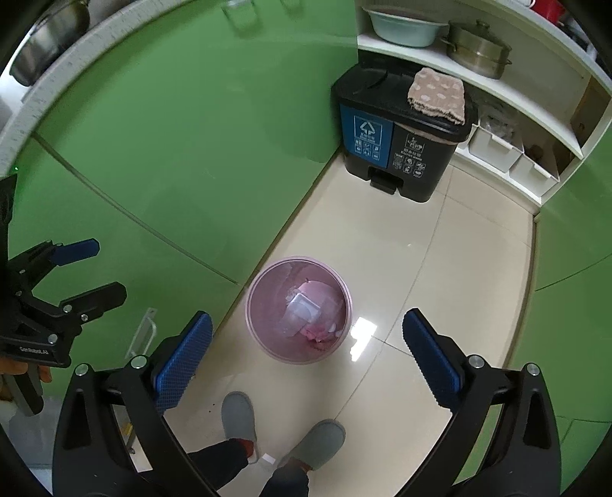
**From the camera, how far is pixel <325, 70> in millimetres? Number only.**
517

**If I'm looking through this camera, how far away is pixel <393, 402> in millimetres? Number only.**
560

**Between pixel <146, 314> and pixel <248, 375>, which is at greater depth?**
pixel <248, 375>

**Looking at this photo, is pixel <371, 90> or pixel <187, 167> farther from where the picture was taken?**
pixel <371, 90>

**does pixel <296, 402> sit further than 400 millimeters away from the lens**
Yes.

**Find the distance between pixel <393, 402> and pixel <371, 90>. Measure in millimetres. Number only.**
912

